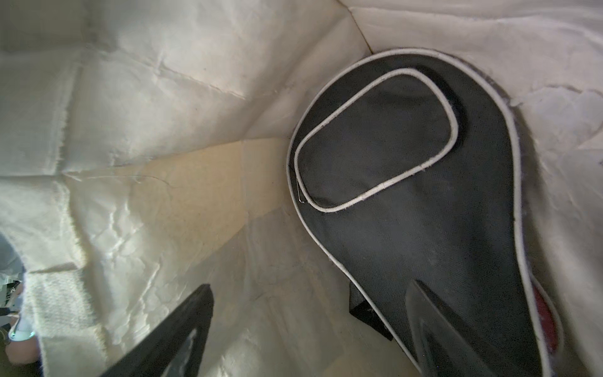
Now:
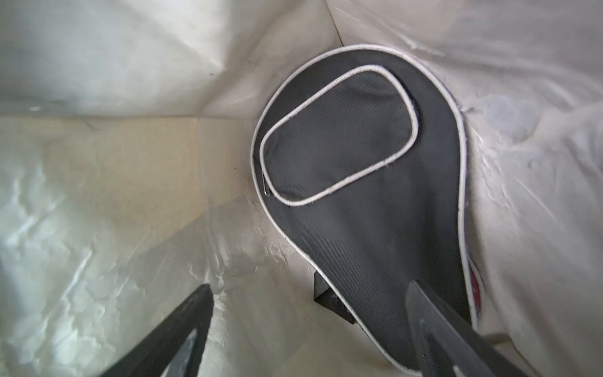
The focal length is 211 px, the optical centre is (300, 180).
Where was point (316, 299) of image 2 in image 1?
[351, 311]
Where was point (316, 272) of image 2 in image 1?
[350, 283]
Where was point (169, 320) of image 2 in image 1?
on the gripper
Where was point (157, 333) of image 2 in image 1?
on the gripper
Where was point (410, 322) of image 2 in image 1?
on the gripper
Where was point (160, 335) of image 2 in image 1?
on the gripper
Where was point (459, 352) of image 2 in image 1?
on the gripper
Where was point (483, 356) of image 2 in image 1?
on the gripper
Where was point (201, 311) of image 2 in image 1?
on the gripper
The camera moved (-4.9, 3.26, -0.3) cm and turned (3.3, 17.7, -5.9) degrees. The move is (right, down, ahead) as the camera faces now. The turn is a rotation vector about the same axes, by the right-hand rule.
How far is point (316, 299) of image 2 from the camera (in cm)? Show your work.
In image 1: (351, 311)
Lens distortion: small, but non-square pixels can throw off triangulation
Depth by eye ≈ 25.0 cm
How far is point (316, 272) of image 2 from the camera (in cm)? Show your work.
In image 1: (350, 283)
Lens distortion: small, but non-square pixels can throw off triangulation
Depth by eye ≈ 25.3 cm
